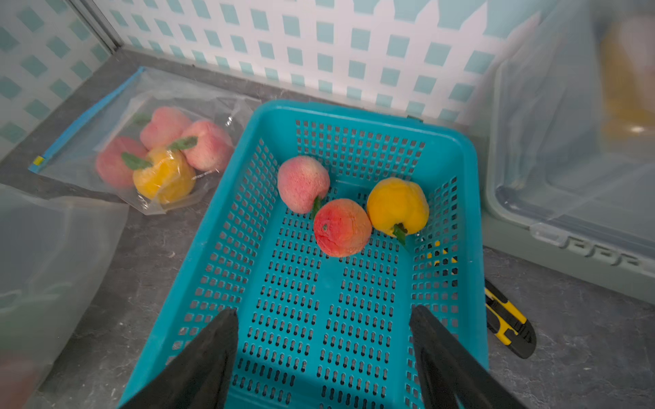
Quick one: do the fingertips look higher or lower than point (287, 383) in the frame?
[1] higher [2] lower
1

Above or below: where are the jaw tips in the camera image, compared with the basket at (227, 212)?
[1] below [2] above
1

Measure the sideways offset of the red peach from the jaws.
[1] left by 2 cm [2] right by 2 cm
2

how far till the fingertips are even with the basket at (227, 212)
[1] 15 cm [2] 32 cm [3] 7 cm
1

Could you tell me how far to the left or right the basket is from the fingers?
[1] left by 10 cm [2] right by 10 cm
1

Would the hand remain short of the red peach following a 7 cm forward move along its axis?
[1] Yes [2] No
1

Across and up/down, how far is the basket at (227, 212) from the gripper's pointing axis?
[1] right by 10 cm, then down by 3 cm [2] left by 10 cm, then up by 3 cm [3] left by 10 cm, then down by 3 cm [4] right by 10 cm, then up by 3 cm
3

